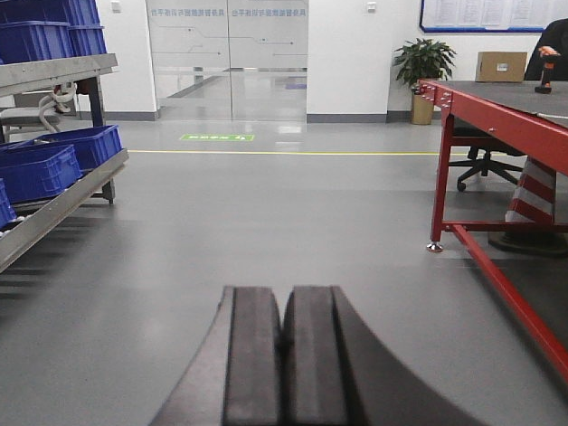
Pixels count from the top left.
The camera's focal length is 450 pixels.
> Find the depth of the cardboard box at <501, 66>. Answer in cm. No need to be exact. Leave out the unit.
228
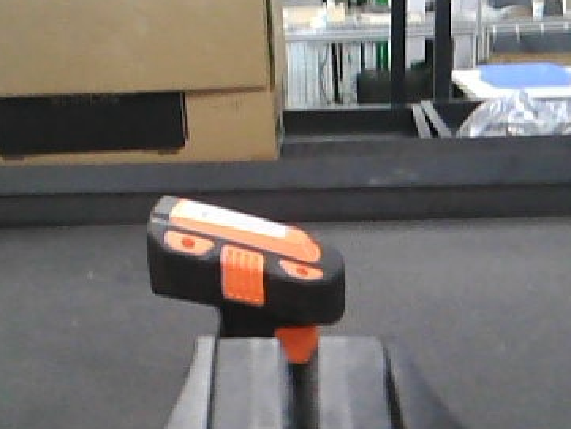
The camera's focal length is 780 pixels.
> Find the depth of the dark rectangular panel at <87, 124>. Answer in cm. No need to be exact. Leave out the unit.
100
